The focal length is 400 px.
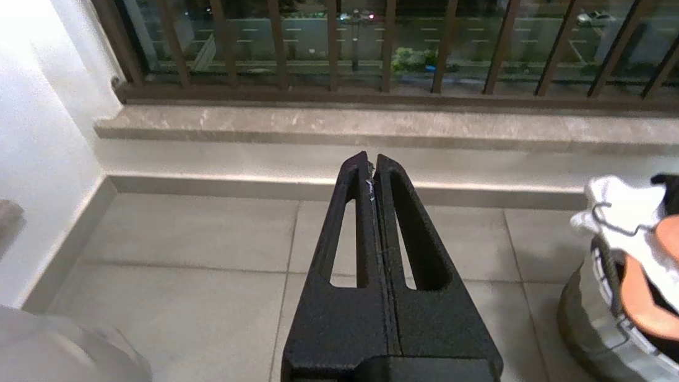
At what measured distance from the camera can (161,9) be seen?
2.877ft

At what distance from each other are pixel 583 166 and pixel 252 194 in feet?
2.935

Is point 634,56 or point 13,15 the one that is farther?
point 634,56

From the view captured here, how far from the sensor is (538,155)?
3.366 feet

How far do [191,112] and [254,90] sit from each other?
17.8 cm

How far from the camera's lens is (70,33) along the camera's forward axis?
0.878 metres

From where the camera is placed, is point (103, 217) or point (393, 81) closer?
point (393, 81)

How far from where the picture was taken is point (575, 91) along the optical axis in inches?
38.73

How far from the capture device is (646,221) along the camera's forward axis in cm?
70.5

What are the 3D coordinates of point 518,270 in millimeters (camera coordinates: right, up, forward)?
(451, -201, 1027)

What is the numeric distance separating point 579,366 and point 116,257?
1.145 metres

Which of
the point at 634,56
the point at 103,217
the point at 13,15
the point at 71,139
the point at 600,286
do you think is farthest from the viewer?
the point at 103,217

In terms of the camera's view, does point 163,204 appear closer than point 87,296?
No

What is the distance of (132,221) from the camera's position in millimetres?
1144

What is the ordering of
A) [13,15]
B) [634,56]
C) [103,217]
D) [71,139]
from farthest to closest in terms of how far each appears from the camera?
[103,217]
[71,139]
[634,56]
[13,15]

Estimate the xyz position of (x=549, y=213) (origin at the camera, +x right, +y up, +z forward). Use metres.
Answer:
(0.589, -0.062, 1.137)

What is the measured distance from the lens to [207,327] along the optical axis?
3.107ft

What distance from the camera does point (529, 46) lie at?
0.921 meters

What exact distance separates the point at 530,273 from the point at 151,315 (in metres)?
0.934

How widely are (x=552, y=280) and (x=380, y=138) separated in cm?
55.3

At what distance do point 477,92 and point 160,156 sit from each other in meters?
0.854

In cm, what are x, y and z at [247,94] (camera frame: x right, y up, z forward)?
(-22.9, 24.2, 100.6)

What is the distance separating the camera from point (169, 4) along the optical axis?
2.968ft
